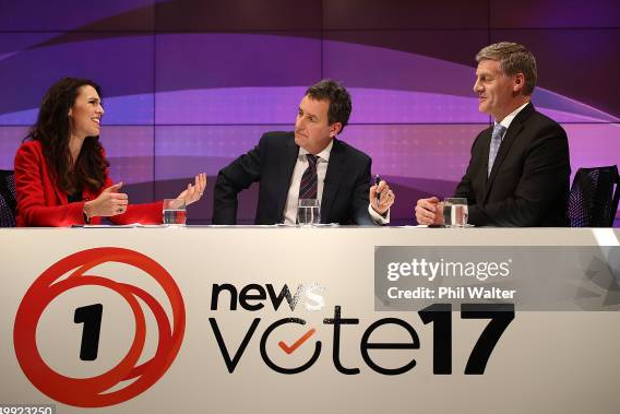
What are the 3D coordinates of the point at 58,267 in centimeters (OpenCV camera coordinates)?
(-75, 18, 458)

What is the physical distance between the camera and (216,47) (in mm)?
10687

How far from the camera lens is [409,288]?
452 centimetres

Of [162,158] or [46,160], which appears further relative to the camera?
[162,158]

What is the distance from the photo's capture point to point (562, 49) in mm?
10634

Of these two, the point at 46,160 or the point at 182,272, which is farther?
the point at 46,160

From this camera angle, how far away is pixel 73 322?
14.9 feet

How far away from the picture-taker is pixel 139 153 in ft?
35.0

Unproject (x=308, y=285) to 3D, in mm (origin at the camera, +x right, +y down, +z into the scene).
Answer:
(-5, 232, 4555)

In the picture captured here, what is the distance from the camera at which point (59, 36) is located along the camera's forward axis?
10690mm

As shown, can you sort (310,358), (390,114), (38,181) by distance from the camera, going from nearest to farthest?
1. (310,358)
2. (38,181)
3. (390,114)

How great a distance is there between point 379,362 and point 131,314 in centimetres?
74

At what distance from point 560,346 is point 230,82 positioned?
256 inches

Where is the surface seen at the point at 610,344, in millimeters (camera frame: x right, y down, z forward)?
(864, 395, 4428)

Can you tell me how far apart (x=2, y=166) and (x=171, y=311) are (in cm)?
641

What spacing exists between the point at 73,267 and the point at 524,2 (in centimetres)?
664

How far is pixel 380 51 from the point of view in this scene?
1070 cm

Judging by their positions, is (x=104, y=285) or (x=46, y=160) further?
(x=46, y=160)

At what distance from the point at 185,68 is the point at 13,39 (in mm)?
1213

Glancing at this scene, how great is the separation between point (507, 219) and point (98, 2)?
5.78 meters

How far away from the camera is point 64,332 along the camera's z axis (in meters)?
4.52

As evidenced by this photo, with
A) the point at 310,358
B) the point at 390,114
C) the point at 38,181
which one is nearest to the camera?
the point at 310,358

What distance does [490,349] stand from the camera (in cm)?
445
